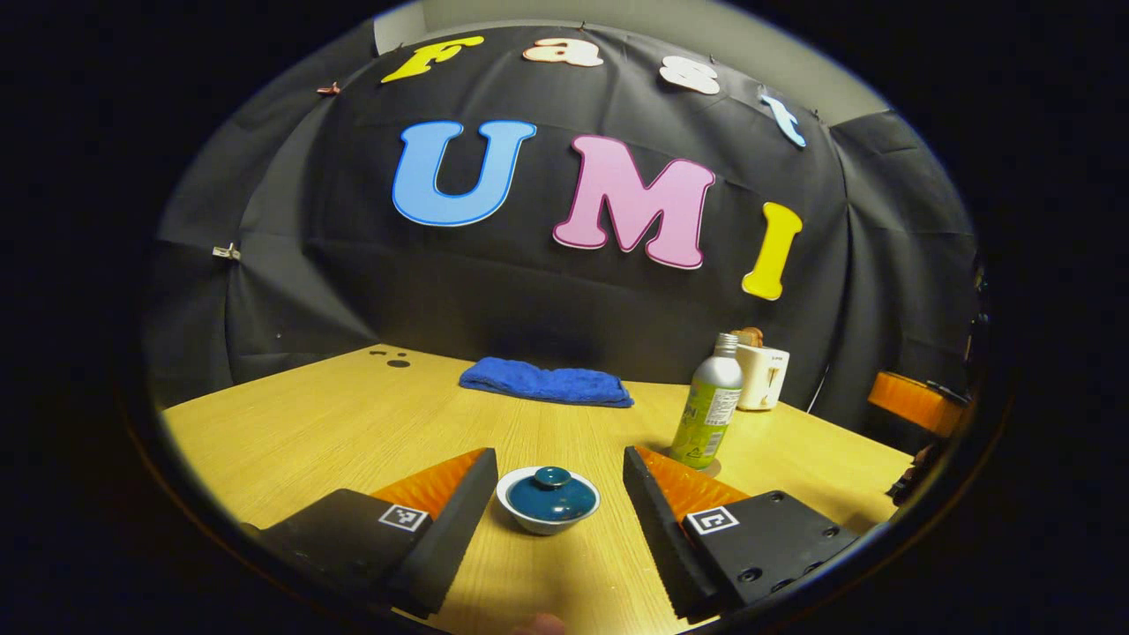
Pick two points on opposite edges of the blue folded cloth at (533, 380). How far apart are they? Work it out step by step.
Real span ≈ 31.3 cm
Endpoints: (463, 372), (629, 393)
Span in pixels = √((629 − 463)² + (393 − 372)²) = 167 px
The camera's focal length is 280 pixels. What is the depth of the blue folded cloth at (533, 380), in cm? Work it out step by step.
Distance from the camera = focal length × real span / span in pixels = 280 × 31.3 / 167 = 52.5 cm
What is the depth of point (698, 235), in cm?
58.3
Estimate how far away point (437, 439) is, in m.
0.275
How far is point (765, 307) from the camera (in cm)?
61.9
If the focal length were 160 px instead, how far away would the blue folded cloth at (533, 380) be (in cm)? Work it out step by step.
Distance from the camera = focal length × real span / span in pixels = 160 × 31.3 / 167 = 30.0 cm
